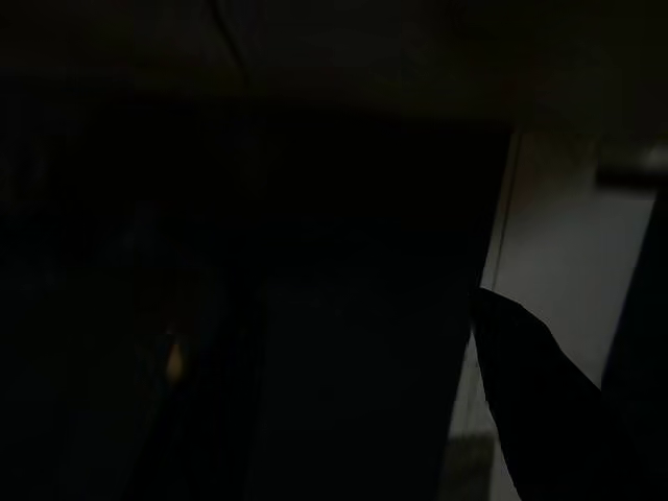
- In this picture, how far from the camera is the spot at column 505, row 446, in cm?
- around 8.2 centimetres
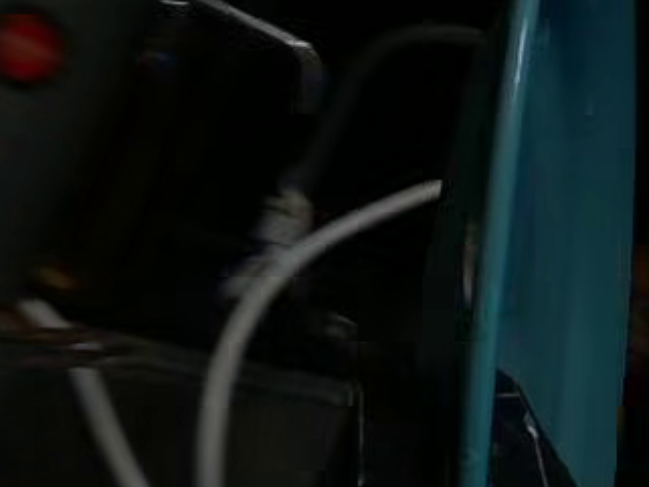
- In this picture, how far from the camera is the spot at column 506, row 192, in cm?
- around 8.1 centimetres
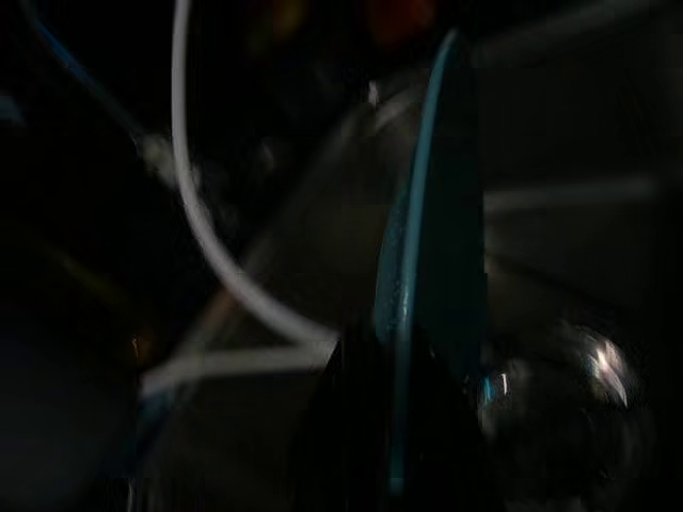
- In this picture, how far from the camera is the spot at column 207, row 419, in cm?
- around 35.1 centimetres
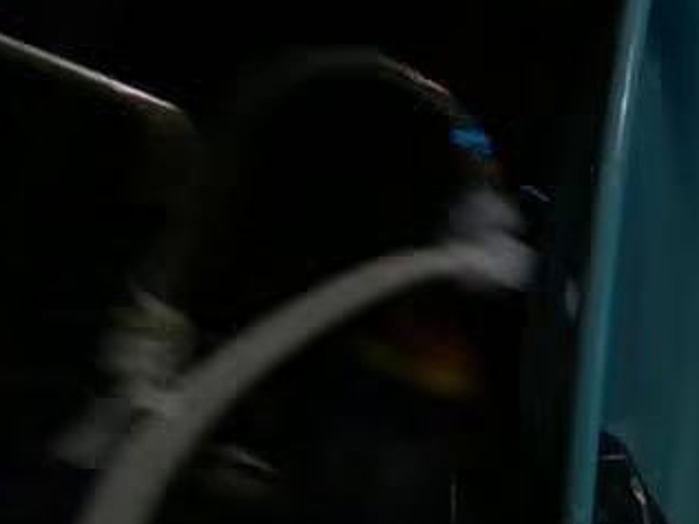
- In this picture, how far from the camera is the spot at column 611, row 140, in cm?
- around 8.2 centimetres
